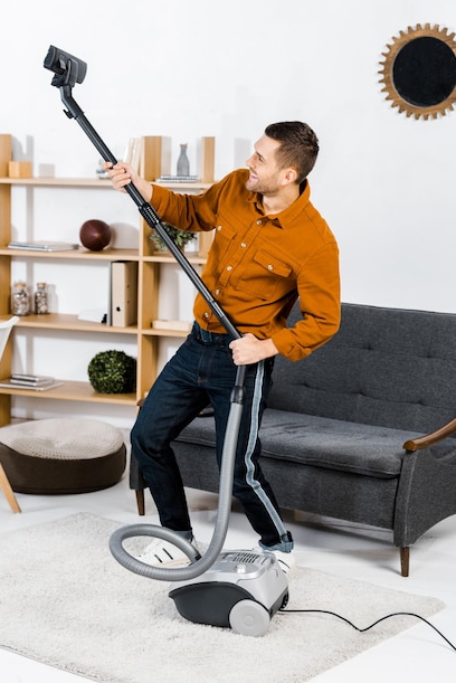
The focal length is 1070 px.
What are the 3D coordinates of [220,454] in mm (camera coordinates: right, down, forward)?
(-22, 340, 3214)

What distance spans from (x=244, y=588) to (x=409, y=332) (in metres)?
1.61

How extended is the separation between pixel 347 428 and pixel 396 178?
1392mm

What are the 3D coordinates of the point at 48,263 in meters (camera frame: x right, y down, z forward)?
(-0.96, -0.42, 5.70)

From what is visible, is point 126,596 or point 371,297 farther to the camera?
point 371,297

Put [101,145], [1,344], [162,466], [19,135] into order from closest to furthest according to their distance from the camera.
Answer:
1. [101,145]
2. [162,466]
3. [1,344]
4. [19,135]

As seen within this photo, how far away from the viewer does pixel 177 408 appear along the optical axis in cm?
318

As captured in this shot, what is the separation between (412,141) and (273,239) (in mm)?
2016

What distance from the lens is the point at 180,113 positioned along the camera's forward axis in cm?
530

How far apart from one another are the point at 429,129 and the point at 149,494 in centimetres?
202

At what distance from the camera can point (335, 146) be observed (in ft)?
16.3

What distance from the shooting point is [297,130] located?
116 inches

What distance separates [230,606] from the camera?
288cm

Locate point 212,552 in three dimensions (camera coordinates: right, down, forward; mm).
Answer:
(-39, 543, 2747)

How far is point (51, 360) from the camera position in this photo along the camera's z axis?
577cm

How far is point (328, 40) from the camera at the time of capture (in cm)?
492

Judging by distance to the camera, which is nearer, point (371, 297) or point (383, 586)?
point (383, 586)

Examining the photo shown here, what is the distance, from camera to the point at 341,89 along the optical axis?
16.1 feet

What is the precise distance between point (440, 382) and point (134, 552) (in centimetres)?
133

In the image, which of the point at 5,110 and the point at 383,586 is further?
the point at 5,110

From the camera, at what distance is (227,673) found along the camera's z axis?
2651 millimetres

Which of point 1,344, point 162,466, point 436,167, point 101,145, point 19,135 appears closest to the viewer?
point 101,145

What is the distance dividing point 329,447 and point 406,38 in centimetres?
204
